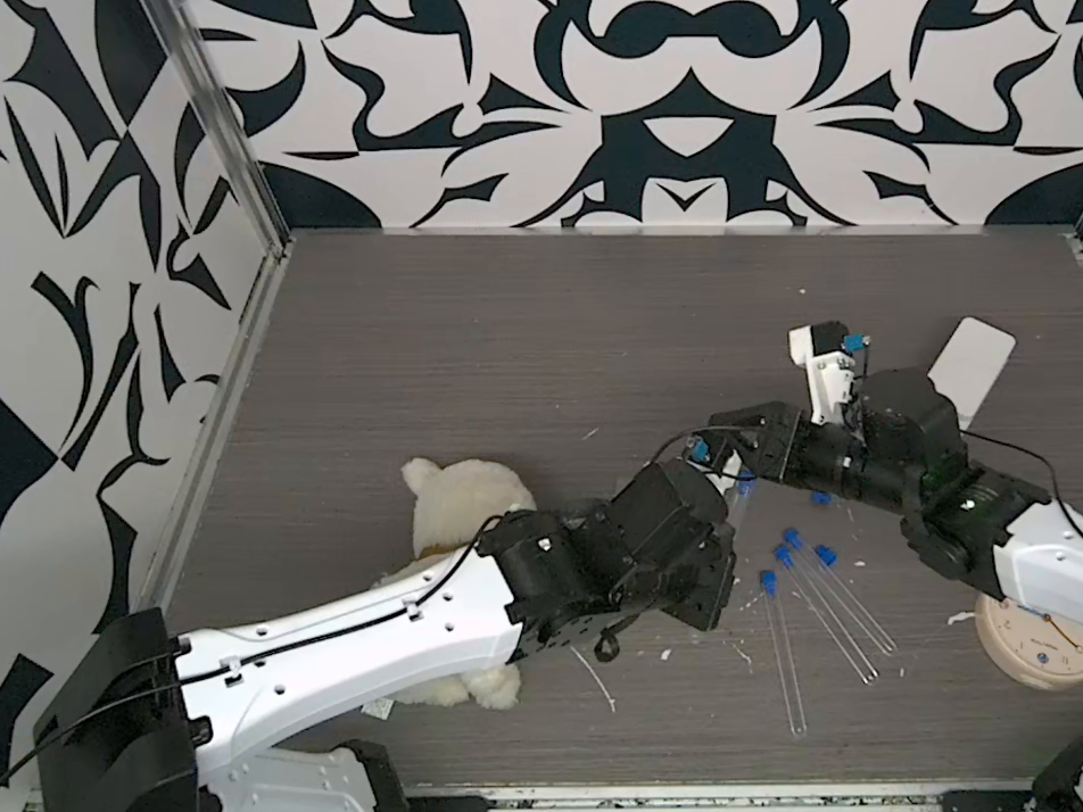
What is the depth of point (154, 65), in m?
1.004
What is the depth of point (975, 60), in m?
1.066
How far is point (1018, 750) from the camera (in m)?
0.820
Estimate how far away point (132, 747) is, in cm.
40.3
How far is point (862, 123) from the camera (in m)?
1.127
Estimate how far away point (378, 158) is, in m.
1.175
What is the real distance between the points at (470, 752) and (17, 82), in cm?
73.3
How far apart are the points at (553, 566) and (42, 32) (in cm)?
70.9
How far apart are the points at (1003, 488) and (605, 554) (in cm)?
29.5
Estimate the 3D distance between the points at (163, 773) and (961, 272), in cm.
113.3
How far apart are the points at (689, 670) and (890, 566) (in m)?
0.239
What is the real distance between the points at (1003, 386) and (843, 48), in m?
0.460
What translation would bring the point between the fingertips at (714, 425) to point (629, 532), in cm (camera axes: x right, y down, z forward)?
-7.4, 4.3, -22.6
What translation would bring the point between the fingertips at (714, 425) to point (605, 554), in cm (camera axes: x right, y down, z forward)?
-9.0, 5.9, -21.9
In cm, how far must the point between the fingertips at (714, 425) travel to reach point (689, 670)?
25.6
